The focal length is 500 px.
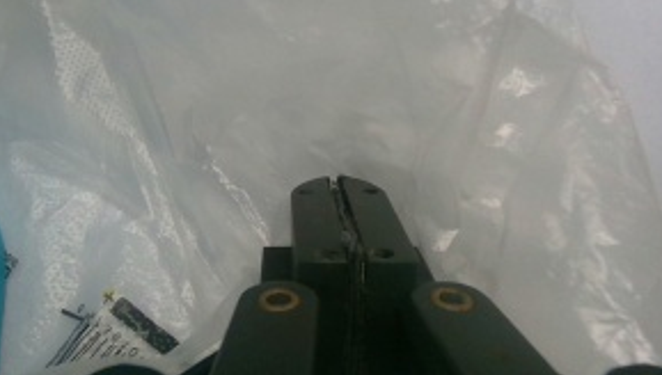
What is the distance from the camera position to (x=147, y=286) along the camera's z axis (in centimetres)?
10.9

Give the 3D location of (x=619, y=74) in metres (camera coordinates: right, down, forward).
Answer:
(0.078, -0.031, 0.141)

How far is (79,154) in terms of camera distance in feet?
0.407

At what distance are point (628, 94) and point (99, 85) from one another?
14.1 cm

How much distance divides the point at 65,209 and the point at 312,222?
0.069 metres

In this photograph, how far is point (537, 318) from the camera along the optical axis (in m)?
0.090

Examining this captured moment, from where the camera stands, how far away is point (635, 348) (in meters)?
0.086

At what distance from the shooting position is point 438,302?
7.1 centimetres

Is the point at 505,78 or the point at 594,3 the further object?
the point at 594,3

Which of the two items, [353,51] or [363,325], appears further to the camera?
[353,51]

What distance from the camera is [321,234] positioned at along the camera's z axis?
0.275 feet

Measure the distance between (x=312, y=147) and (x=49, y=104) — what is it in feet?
0.246

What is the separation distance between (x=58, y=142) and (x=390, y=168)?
8.6 cm

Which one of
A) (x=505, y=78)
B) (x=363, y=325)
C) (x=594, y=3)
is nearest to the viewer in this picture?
(x=363, y=325)

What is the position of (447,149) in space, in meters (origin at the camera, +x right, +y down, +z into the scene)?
(0.025, -0.008, 0.110)

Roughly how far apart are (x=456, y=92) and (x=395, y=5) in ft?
0.135

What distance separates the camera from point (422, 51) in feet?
0.437

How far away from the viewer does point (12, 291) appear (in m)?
0.108

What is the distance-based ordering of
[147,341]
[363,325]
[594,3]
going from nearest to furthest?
[363,325] → [147,341] → [594,3]

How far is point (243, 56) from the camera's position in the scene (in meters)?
0.135

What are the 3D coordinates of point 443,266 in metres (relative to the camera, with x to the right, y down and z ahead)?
(0.021, 0.015, 0.095)

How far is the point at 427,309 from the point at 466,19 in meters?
0.099

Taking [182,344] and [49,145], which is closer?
[182,344]
